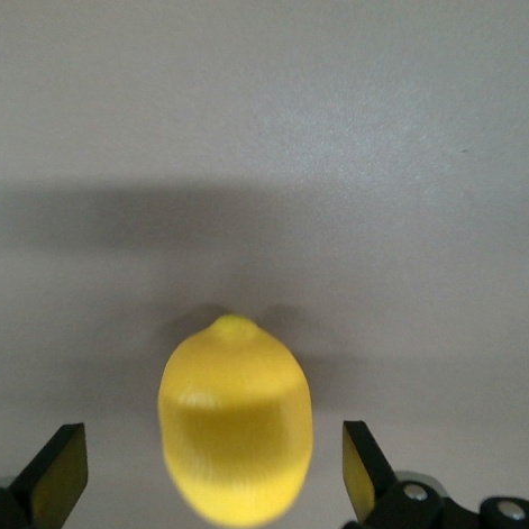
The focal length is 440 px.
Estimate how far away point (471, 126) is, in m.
0.182
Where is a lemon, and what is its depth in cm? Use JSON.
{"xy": [234, 395], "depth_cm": 16.0}
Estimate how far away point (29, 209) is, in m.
0.197
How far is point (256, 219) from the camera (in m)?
0.194
